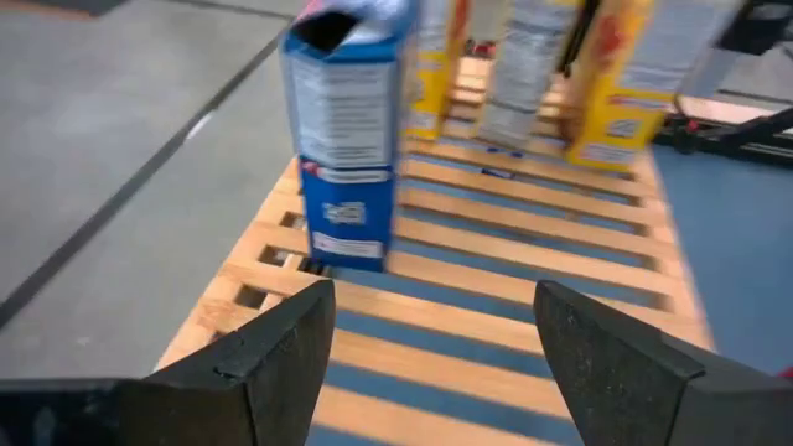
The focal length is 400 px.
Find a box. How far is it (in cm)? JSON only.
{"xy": [345, 53], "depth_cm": 12.2}
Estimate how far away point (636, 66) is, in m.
0.23
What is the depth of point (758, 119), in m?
0.58
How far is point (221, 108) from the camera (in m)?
1.98
